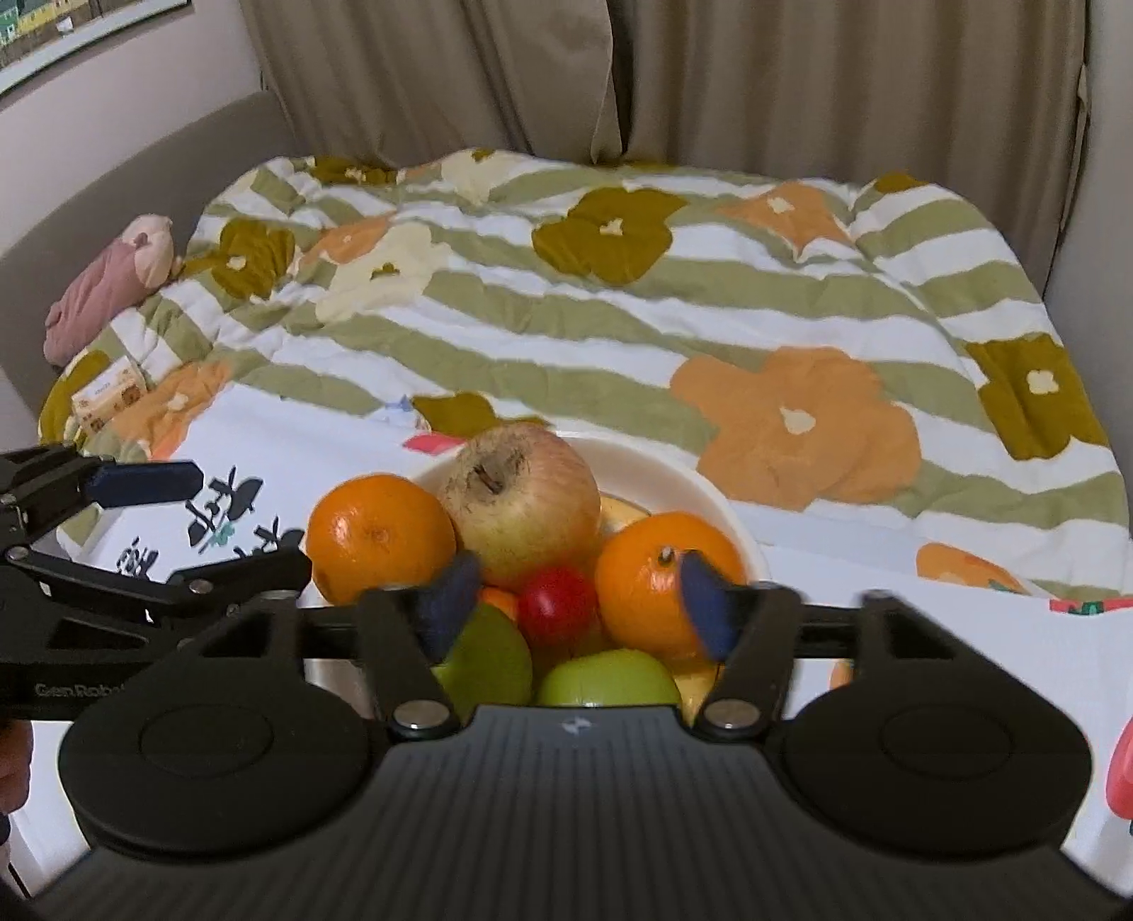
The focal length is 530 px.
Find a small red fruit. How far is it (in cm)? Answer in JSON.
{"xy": [556, 603], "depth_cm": 19.3}
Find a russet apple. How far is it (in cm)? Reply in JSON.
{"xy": [522, 499], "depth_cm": 20.5}
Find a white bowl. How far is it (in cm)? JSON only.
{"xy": [708, 489], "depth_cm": 23.5}
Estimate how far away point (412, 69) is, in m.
1.085
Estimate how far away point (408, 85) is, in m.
1.137
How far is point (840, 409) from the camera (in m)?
0.522
